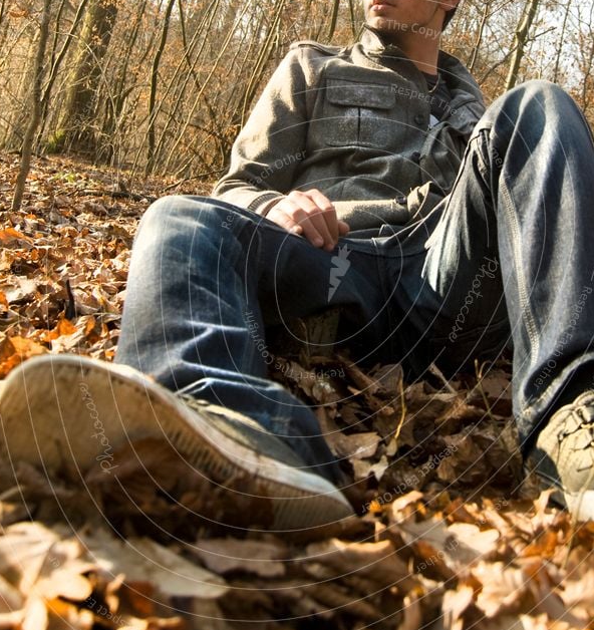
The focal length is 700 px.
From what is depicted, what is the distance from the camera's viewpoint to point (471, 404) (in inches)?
66.6

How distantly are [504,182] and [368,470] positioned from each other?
2.08ft

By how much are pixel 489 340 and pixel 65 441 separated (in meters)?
1.13

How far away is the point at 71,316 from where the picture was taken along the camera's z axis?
2064mm

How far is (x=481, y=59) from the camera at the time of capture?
27.7 feet

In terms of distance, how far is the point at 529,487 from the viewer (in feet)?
4.09

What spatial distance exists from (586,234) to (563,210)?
6 cm

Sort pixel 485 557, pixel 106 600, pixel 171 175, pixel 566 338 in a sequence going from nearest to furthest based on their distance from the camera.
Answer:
pixel 106 600 → pixel 485 557 → pixel 566 338 → pixel 171 175

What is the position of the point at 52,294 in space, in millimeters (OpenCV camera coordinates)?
(-735, -63, 2165)

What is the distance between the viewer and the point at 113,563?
0.89 metres

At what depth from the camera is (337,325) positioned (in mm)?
1748

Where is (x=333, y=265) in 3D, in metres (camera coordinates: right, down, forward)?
(0.09, -0.12, 1.66)

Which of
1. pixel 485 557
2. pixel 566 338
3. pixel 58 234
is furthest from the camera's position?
pixel 58 234

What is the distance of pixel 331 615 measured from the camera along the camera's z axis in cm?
89

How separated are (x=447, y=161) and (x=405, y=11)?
56cm

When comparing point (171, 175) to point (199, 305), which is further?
point (171, 175)

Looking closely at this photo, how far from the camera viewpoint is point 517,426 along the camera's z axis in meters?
1.28

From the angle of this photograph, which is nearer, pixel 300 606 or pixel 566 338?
pixel 300 606

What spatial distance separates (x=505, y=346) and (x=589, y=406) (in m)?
0.66

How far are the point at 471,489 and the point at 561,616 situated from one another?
0.52 m

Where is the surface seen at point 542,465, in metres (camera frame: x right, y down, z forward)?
(0.42, 0.26, 1.19)

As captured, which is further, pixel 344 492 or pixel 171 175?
pixel 171 175

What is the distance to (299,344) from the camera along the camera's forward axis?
69.5 inches
